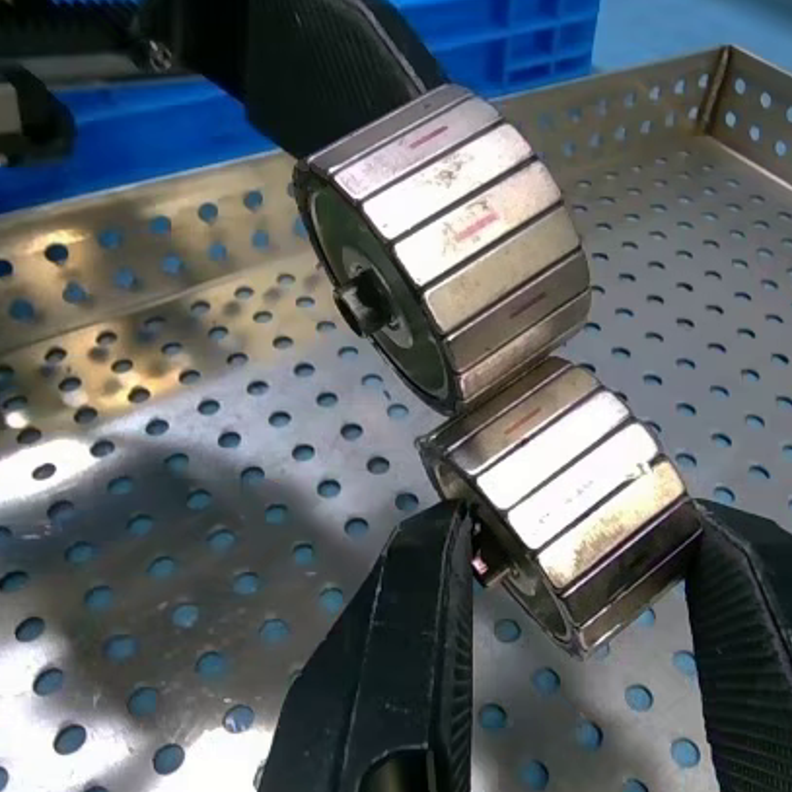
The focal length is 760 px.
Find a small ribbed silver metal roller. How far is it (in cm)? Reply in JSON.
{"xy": [444, 234], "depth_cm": 8.7}
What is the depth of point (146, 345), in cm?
22.6
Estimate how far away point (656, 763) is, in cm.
15.8
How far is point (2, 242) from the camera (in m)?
0.202
